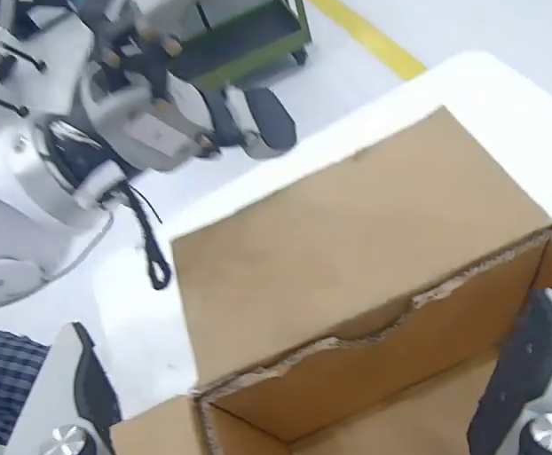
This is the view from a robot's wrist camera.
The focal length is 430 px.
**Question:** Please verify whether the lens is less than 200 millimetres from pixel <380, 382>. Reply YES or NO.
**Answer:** NO

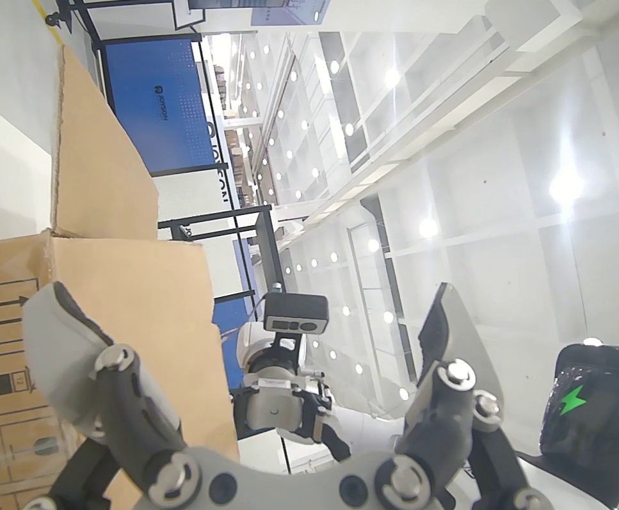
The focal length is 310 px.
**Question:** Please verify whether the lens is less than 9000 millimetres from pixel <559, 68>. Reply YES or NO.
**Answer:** YES

